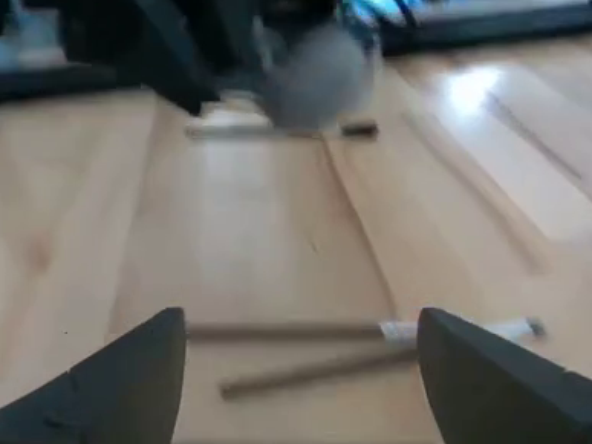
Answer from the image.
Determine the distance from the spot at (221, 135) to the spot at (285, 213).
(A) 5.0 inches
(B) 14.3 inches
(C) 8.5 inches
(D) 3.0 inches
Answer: (A)
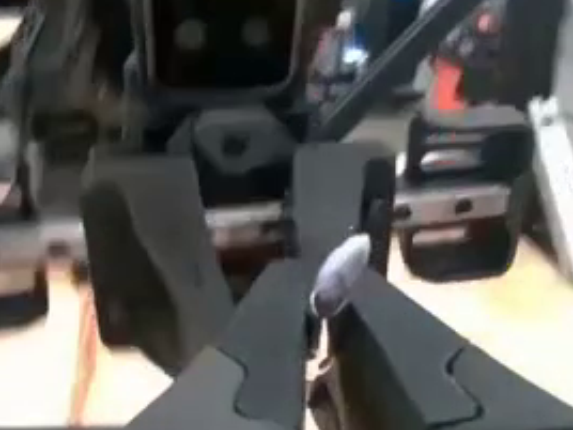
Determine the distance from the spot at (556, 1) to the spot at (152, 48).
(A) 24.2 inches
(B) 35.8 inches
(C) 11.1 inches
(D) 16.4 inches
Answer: (D)
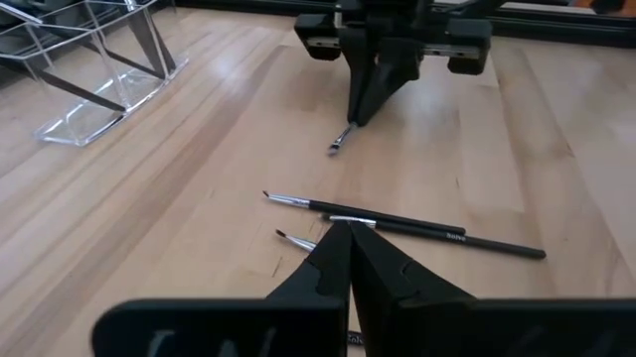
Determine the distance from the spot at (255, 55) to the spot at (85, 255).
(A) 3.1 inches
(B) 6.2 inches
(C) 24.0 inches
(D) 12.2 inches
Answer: (D)
